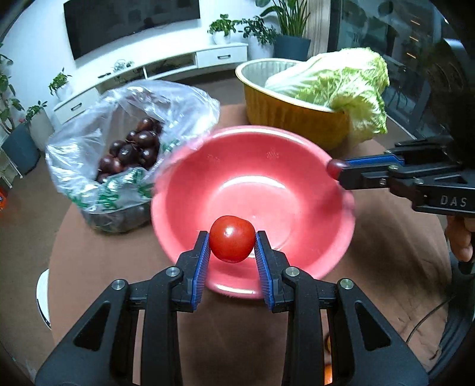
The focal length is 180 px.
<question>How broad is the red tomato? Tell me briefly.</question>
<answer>Measured across, the red tomato comes to 3.0 cm.</answer>
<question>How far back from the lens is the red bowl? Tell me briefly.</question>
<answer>The depth of the red bowl is 24.0 cm.</answer>
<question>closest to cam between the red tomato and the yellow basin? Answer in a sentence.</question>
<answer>Comparing the red tomato and the yellow basin, the smaller distance from the camera belongs to the red tomato.</answer>
